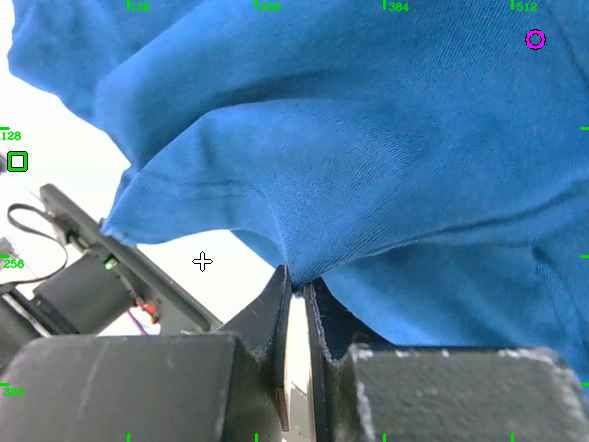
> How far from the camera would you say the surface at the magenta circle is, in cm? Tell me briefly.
Depth: 8.4 cm.
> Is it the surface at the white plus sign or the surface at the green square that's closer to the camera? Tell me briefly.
The closer one is the surface at the white plus sign.
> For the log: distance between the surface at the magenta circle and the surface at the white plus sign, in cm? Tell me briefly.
Around 22.2 cm.
